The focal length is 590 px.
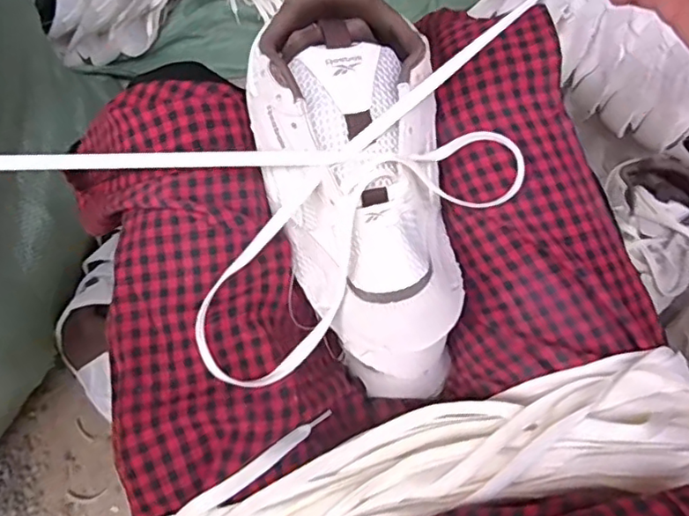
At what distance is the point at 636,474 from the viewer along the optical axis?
31.0 cm

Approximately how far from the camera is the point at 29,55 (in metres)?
0.66

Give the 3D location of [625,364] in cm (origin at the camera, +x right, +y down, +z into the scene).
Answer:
(15.4, 5.6, 34.0)

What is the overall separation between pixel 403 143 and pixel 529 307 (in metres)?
0.12

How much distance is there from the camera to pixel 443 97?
14.57 inches

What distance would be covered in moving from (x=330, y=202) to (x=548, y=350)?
15.1 cm

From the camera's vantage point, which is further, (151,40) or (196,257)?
(151,40)

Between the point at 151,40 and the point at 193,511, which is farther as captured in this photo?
the point at 151,40

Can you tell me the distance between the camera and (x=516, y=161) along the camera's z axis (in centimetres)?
35.3

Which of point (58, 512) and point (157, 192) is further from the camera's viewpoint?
point (58, 512)

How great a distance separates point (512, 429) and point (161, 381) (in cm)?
19.4

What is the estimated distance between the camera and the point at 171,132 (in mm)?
344

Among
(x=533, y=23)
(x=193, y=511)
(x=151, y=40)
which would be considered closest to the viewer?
(x=193, y=511)

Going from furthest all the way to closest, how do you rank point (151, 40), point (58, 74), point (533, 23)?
point (151, 40)
point (58, 74)
point (533, 23)

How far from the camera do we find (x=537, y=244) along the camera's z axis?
1.150 feet

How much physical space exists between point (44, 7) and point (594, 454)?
81.9cm

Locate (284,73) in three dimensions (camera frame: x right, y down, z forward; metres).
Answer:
(-0.034, -0.105, 0.316)

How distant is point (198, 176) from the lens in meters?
0.34

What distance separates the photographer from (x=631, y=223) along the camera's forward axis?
0.66m

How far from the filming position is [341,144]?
1.086 feet

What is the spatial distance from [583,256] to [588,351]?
0.06 m

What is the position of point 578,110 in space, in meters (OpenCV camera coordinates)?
(0.293, -0.190, 0.726)

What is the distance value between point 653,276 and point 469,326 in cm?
39.2
